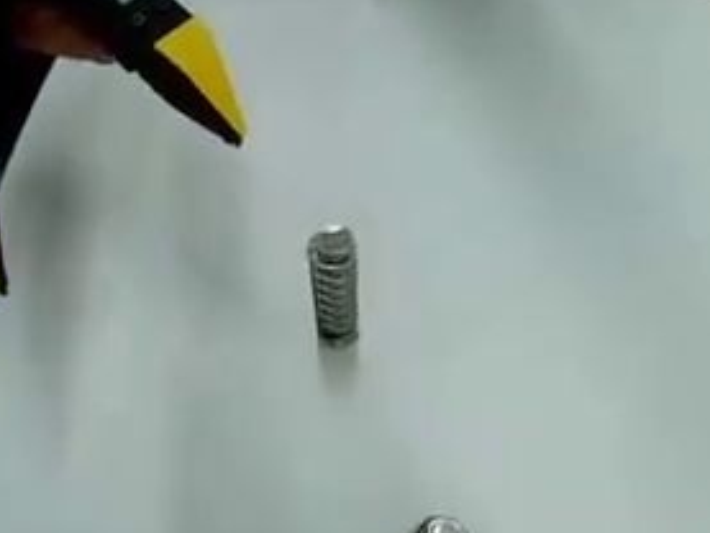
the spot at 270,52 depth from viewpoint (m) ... 0.346
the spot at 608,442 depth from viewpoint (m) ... 0.185
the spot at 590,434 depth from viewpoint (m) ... 0.187
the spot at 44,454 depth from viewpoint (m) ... 0.181
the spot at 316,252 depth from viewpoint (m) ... 0.171
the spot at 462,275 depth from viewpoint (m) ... 0.233
